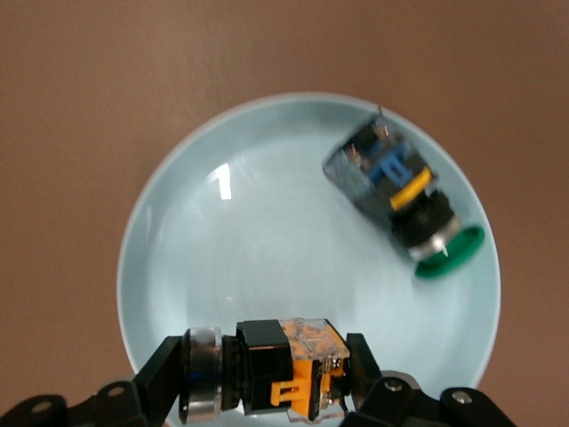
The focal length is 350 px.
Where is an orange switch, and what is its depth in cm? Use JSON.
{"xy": [284, 369], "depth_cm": 13.1}
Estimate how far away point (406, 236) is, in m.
0.160
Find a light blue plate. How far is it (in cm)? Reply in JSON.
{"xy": [267, 240], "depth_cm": 18.3}
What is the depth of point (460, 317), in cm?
18.1
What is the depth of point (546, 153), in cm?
19.6
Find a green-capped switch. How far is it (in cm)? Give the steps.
Pixel: (404, 205)
Edges: (349, 137), (463, 263)
Size in the image = √((463 - 349)² + (263 - 137)²) = 170 px
Real size ≈ 7.6 cm
Distance = focal length · real size / size in the image = 350 · 7.6 / 170 = 15.6 cm
